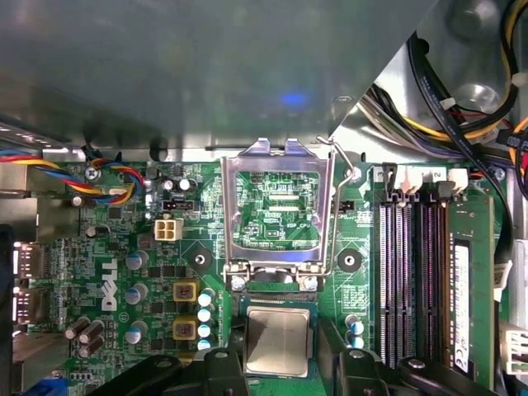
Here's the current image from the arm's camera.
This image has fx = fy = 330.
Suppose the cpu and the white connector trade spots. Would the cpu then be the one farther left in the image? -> yes
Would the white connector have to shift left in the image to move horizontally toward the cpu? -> no
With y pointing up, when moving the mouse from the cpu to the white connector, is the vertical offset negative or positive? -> positive
